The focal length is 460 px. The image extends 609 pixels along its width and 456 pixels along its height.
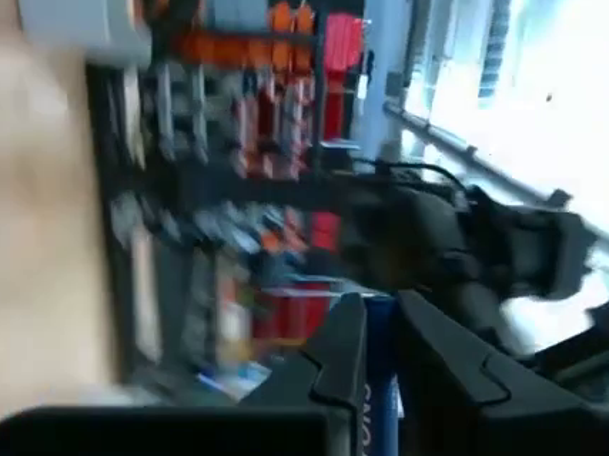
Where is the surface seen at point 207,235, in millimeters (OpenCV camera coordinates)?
(-485, 40, 2363)

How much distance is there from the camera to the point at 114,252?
66.7 cm

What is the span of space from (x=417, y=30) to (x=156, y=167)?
4446 mm

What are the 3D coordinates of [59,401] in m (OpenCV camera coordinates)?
(-0.294, 0.208, 0.566)

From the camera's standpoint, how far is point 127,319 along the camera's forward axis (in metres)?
0.736

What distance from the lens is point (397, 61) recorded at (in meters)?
4.599

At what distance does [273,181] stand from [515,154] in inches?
164.00

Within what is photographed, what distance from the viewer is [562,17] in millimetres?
3826

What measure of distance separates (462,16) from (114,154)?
443.7cm

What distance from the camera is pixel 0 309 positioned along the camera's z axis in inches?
17.26

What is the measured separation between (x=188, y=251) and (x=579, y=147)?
3.210 m

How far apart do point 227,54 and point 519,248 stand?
7.966ft

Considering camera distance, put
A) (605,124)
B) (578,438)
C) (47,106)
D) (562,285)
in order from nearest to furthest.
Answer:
(578,438) → (562,285) → (47,106) → (605,124)

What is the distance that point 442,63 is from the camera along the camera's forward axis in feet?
14.457

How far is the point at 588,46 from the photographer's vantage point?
3.598 meters

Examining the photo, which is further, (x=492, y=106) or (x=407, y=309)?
(x=492, y=106)

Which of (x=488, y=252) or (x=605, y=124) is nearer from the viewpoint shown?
(x=488, y=252)

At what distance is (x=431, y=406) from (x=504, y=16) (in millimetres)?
4848

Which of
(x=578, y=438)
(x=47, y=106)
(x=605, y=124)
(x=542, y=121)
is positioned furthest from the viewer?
(x=542, y=121)

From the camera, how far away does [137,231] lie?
0.736 m

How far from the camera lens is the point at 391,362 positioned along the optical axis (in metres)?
0.098

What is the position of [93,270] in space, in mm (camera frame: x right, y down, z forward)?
(-285, 57, 640)

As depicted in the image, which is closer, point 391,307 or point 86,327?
point 391,307
